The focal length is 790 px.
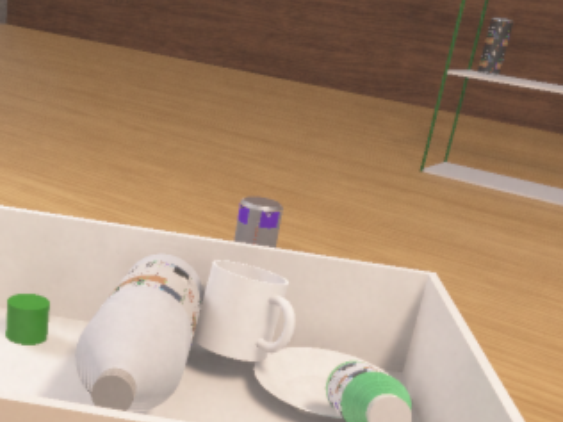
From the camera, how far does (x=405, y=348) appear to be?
2.893 feet

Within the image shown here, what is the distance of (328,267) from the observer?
2.810 ft

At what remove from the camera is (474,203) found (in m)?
1.832

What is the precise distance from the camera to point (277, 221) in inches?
38.50

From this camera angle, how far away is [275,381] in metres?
0.789

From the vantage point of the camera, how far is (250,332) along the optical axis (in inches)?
30.39

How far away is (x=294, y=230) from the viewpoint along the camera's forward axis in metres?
1.385
